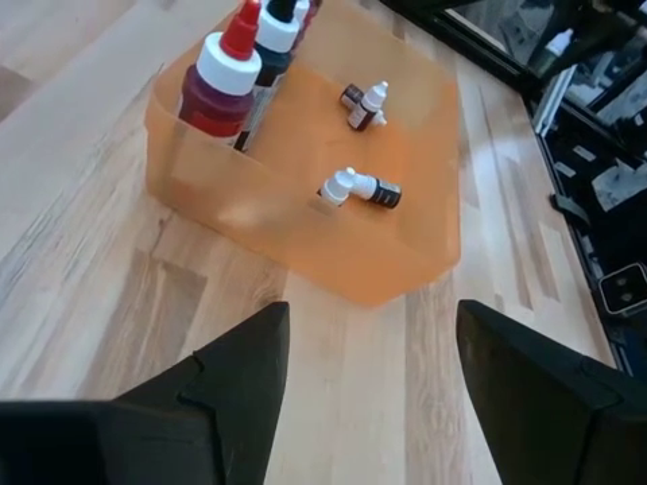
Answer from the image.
- the surface at (326, 434)/the surface at (631, 235) farther from lens: The surface at (631, 235).
- the surface at (345, 186) distance from lens: 11.0 inches.
- distance from the surface at (477, 233) to the surface at (210, 143): 11.0 inches.
- distance from camera to the surface at (210, 143): 8.2 inches.
- the surface at (117, 280) depth from viewpoint: 8.6 inches.
- depth of the surface at (477, 233): 15.8 inches.
- sensor-to-surface at (337, 354) distance: 10.0 inches.
- straight-line distance the surface at (117, 280) to the surface at (337, 354): 4.9 inches.
